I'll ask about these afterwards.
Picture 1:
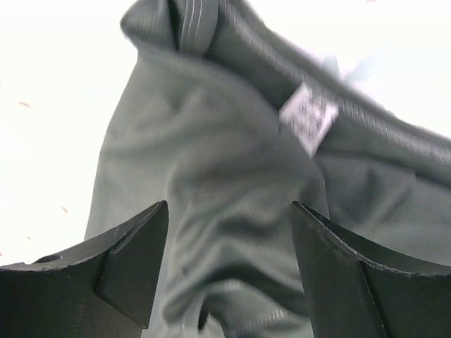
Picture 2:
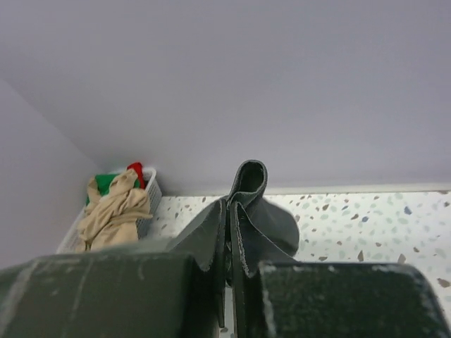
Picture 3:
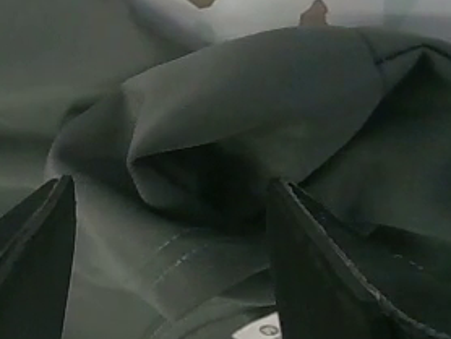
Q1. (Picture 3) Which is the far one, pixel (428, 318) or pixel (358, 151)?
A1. pixel (358, 151)

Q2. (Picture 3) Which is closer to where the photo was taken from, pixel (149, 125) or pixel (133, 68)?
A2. pixel (149, 125)

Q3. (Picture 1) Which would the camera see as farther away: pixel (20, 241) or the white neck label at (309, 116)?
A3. pixel (20, 241)

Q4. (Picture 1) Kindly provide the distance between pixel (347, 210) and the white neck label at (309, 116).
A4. 5.6 cm

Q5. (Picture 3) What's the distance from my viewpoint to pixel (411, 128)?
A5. 17.4 cm

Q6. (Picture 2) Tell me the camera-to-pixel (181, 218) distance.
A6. 87.7 cm

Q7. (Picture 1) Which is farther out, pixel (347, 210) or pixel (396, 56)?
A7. pixel (347, 210)

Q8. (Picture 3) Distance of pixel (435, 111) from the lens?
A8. 17.3 cm

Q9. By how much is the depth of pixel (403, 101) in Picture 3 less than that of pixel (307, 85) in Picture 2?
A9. 35.8 cm

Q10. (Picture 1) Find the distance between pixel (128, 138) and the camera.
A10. 16.3 cm

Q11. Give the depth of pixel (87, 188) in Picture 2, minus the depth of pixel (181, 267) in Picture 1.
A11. 74.6 cm

